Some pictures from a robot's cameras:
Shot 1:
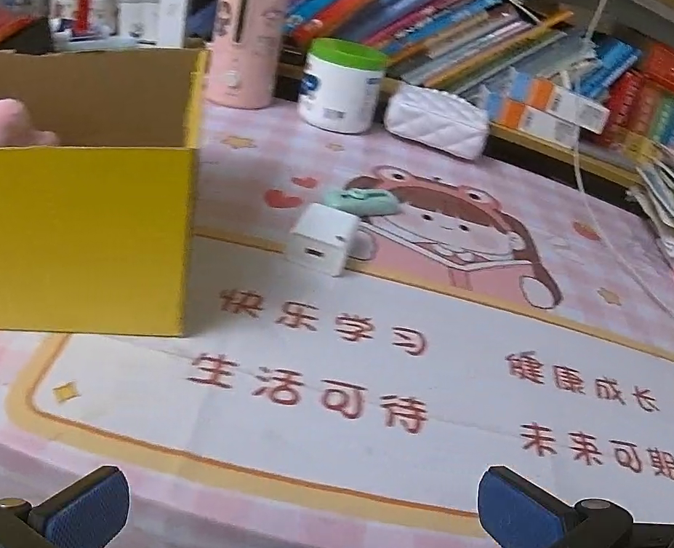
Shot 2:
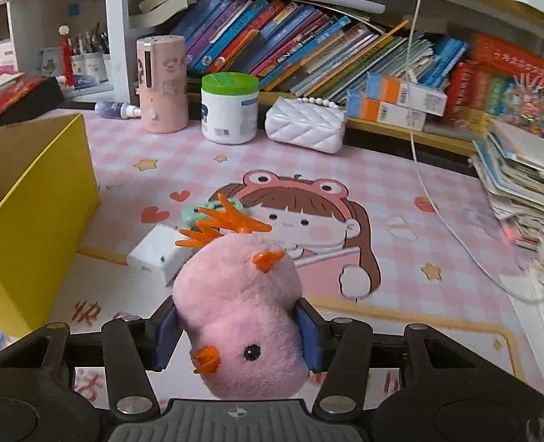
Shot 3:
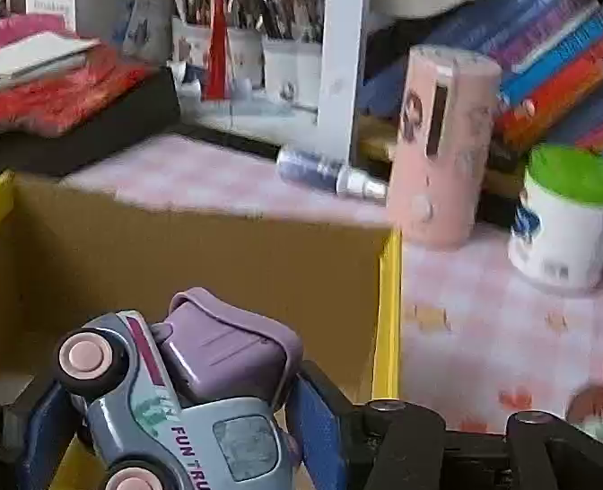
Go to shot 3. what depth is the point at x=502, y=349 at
47.4cm
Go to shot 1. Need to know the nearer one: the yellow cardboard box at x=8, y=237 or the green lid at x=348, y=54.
the yellow cardboard box
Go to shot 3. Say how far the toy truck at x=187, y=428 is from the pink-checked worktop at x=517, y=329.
42.9cm
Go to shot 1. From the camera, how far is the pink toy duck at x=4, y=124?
33.6cm
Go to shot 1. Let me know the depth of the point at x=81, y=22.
65.9cm
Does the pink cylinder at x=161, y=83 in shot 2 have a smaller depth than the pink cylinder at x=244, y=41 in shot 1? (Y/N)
Y
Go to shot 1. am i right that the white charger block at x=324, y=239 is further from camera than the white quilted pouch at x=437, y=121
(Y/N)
N
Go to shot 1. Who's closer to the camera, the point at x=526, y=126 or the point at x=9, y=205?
the point at x=9, y=205
